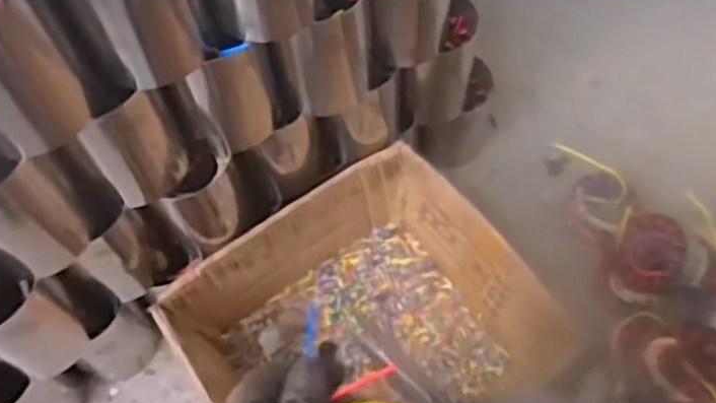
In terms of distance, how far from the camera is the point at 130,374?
2.724ft

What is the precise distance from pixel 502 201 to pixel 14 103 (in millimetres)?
567

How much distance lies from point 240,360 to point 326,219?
0.176m

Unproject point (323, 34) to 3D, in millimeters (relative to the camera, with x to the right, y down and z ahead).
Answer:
(-28, -138, 604)

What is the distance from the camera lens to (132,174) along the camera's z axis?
24.87 inches

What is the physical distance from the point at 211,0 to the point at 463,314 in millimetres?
456

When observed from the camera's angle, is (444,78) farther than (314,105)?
Yes

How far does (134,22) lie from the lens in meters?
0.509

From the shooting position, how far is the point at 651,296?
2.525 ft

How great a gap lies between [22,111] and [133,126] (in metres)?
0.088

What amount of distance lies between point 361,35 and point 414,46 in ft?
0.278

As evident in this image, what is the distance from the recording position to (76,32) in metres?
0.490

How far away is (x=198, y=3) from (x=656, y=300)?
0.548 metres

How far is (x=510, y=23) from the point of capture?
105.9 centimetres

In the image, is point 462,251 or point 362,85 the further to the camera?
point 462,251

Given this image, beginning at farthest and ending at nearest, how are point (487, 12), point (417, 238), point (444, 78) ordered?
point (487, 12) > point (417, 238) > point (444, 78)

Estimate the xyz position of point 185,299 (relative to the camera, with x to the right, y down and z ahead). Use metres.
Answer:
(-0.162, 0.092, 0.740)

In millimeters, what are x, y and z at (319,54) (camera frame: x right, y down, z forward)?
(-31, -126, 627)

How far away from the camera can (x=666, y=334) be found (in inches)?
29.23

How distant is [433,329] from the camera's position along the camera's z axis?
0.818 metres

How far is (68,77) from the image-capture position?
0.509 meters

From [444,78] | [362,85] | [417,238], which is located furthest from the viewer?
[417,238]
